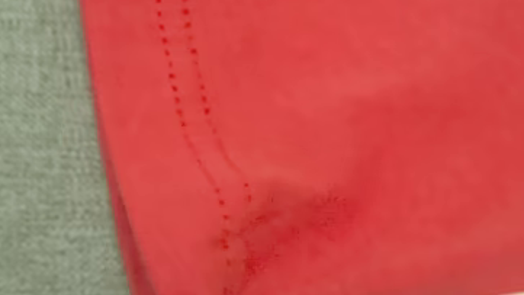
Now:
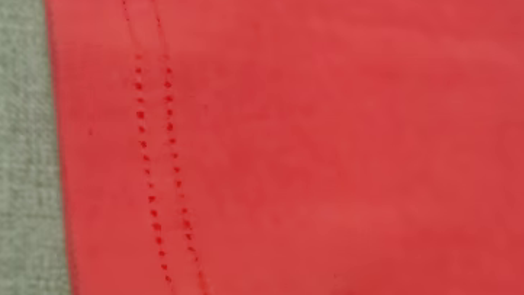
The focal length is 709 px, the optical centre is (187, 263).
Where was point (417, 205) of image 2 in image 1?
[423, 83]
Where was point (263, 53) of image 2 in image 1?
out of view
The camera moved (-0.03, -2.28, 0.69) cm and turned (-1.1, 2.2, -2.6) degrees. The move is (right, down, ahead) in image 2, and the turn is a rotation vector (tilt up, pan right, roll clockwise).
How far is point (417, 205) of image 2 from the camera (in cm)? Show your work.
Match in image 1: (423, 83)
Lens distortion: small
Corrected for the turn = (423, 83) rotated by (1.1, -2.2, 2.6) degrees = (402, 81)
Disparity in y = 81 - 205 = -124 px
Pixels from centre = 81 - 263 = -182 px
Depth = (focal length * move down - pixels from centre * move ahead) / disparity = (709 * (-2.28) - (-182) * 0.69) / (-124) = (-1616.52 - (-125.58)) / (-124) = -1490.94 / (-124) = 12.0 cm
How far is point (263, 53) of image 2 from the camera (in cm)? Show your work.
Match in image 1: out of view, so can't triangulate
Estimated depth ≈ 12.3 cm
